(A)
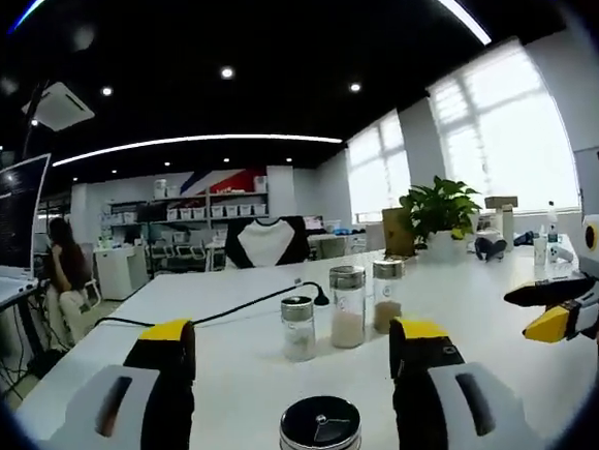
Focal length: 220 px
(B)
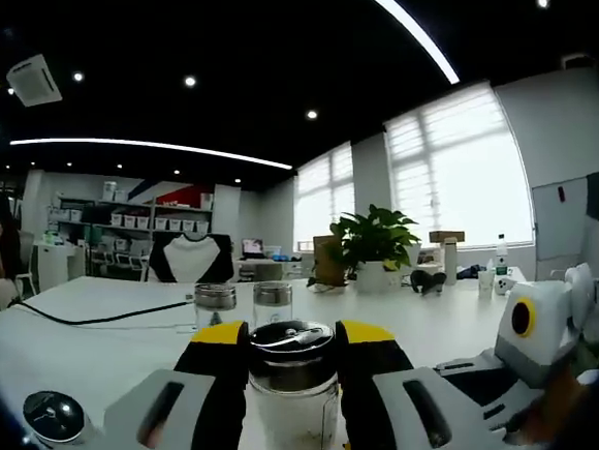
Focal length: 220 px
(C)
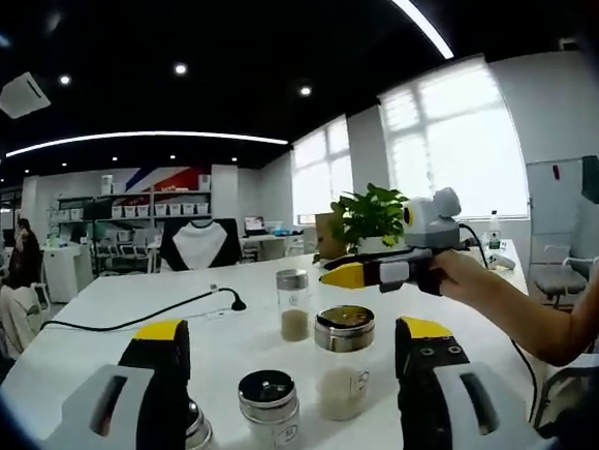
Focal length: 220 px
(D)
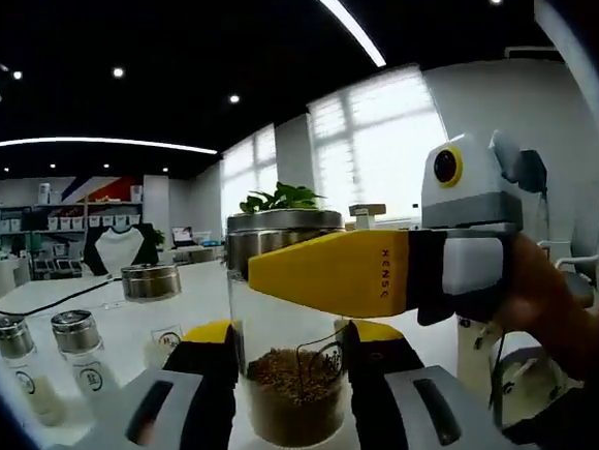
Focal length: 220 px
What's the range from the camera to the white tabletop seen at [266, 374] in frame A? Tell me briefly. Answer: 0.24 metres or so.
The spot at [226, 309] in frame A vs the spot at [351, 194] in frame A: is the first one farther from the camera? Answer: no
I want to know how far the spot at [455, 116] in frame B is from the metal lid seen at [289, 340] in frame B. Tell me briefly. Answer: Close to 2.77 metres.
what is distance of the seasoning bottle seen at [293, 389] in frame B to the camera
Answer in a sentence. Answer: It's roughly 0.08 metres from the lens.
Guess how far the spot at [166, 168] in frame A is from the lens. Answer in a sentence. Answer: The spot at [166, 168] in frame A sits about 4.54 metres away.
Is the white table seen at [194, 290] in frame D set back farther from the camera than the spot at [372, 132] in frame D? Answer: no
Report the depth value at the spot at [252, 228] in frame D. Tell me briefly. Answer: About 0.08 metres.
